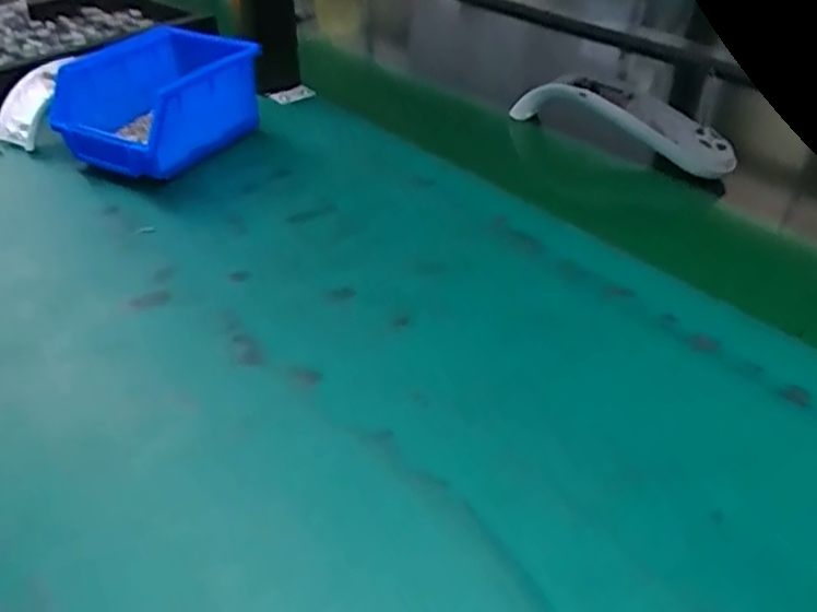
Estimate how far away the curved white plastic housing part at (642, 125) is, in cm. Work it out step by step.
Edge pixels: (521, 96), (736, 163)
Real size ~ 20.0 cm
Apparent size = sqrt((736 - 521)**2 + (163 - 96)**2) = 225 px
Focal length ~ 660 px
Depth = focal length * real size / apparent size = 660 * 20.0 / 225 = 58.7 cm
